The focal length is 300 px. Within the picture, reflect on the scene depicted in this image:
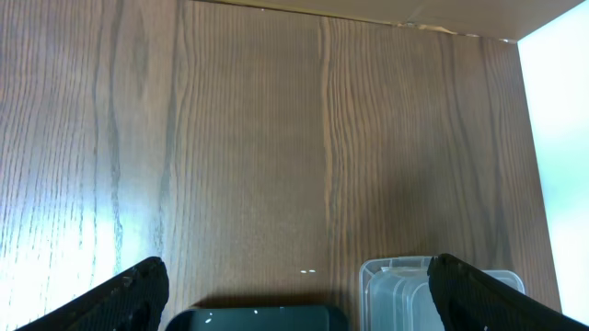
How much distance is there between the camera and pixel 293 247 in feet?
1.189

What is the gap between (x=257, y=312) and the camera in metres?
0.332

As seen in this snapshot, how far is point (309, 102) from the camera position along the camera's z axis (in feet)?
1.318

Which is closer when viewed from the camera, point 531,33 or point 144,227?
point 144,227

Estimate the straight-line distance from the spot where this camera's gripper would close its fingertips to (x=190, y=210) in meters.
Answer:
0.278

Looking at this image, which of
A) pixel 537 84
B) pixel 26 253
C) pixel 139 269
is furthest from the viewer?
pixel 537 84

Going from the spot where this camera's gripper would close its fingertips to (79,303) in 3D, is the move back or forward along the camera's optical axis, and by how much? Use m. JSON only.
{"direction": "back", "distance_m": 0.032}

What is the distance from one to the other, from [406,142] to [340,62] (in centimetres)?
14.6

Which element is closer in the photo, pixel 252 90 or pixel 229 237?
pixel 229 237

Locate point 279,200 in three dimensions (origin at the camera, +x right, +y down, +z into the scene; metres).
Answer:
(-0.022, 0.042, 0.369)

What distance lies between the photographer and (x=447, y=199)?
42.3cm

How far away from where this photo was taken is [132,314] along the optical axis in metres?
0.077

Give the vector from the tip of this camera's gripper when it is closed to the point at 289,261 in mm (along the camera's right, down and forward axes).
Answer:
(-8, 80, 263)

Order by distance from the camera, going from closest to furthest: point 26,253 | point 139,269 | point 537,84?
point 139,269
point 26,253
point 537,84

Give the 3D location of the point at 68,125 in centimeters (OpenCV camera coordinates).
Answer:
(-25.6, -4.6, 33.1)

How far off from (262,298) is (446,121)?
359 millimetres

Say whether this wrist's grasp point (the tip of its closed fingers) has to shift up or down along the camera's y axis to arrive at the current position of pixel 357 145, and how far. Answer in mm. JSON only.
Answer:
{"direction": "up", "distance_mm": 62}

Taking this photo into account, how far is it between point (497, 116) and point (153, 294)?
539 mm

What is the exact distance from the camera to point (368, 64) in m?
0.434

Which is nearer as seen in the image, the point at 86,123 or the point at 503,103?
the point at 86,123

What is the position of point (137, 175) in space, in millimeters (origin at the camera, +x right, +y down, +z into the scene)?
(-181, 10, 338)

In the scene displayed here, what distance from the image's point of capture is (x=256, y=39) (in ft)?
1.316

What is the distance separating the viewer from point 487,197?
1.435ft

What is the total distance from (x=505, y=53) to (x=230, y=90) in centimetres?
46.1

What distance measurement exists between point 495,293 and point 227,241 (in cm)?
31.2

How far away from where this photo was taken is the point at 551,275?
1.436 ft

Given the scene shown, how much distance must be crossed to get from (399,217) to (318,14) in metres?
0.309
